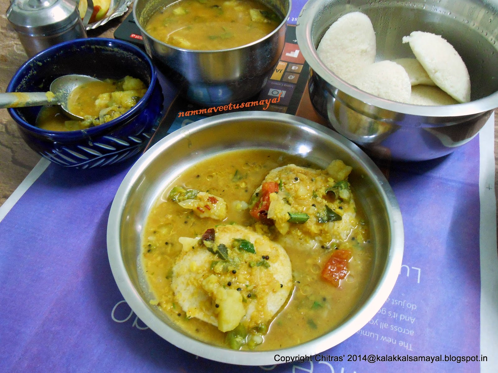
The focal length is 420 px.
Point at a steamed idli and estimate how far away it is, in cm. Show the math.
Pixel: (441, 63)
Edges: (414, 31), (469, 100)
Size in pixels = √((469 − 414)² + (100 − 31)²) = 88 px
True size ≈ 6.5 cm
Distance = focal length × true size ÷ size in pixels = 420 × 6.5 ÷ 88 = 31.0 cm
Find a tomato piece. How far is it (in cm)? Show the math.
Pixel: (264, 202)
Edges: (258, 220), (271, 181)
Size in pixels = √((271 − 258)² + (220 − 181)²) = 41 px
True size ≈ 2.9 cm
Distance = focal length × true size ÷ size in pixels = 420 × 2.9 ÷ 41 = 29.7 cm
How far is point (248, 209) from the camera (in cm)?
31.2
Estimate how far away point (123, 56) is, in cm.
34.8
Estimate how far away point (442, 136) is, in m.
0.286
